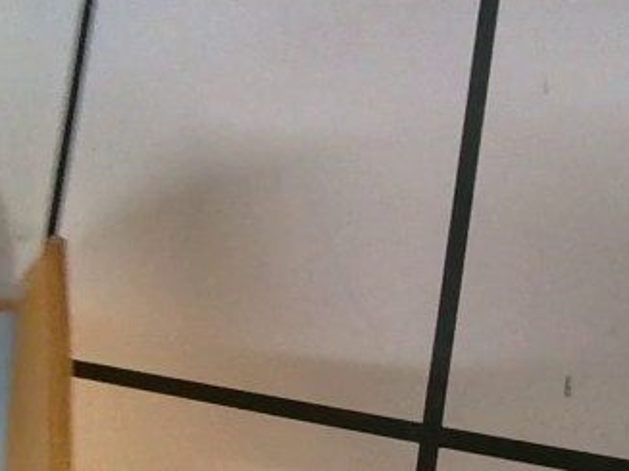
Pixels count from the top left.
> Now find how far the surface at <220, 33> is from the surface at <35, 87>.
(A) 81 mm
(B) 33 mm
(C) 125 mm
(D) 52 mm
D
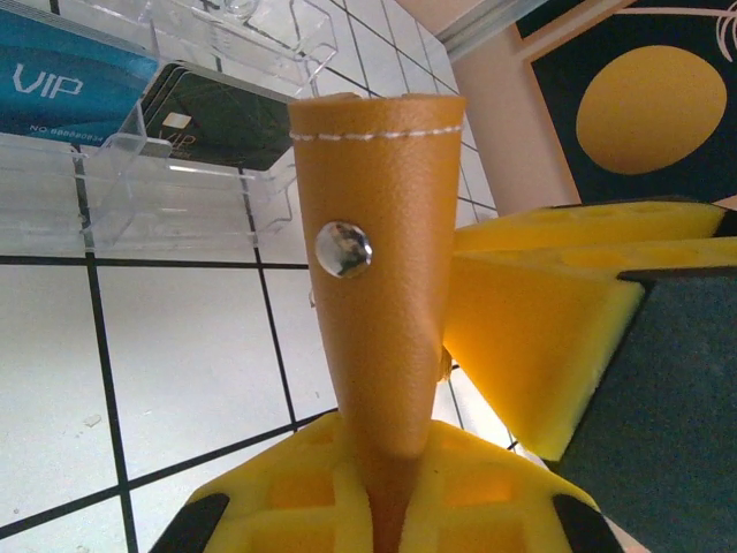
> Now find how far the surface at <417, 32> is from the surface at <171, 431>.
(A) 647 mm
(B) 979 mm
A
